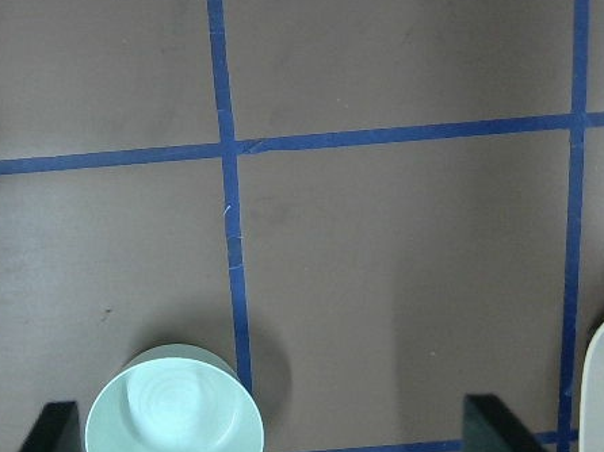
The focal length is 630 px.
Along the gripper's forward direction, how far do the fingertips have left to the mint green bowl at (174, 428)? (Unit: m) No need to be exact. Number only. 0.29
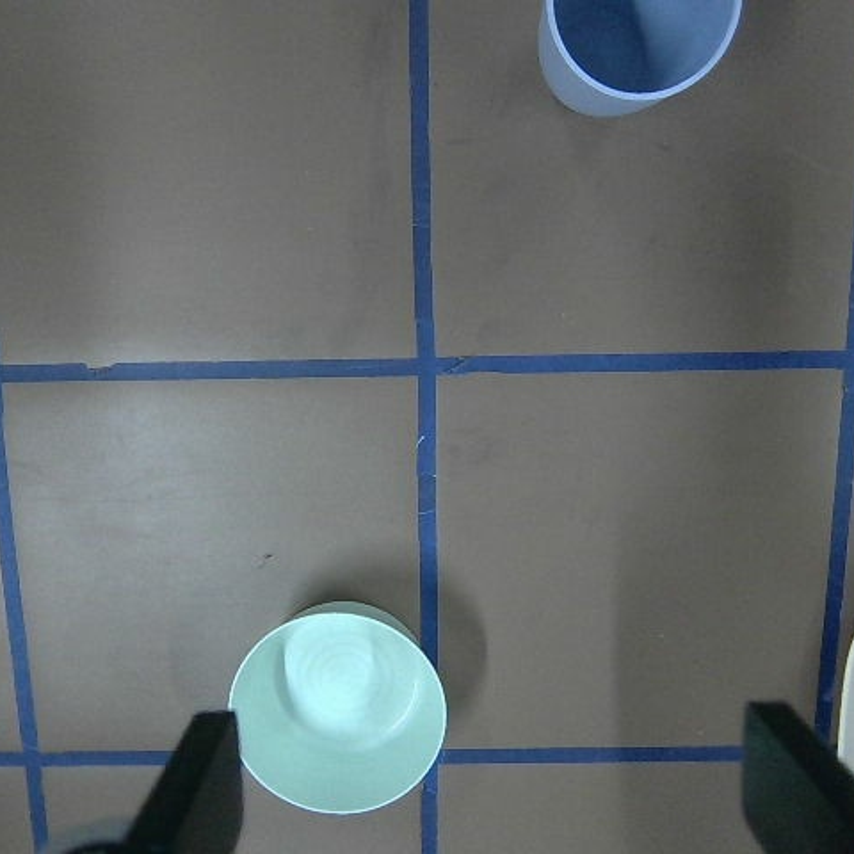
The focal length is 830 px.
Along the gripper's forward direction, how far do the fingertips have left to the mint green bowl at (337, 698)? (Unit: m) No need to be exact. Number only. 0.32
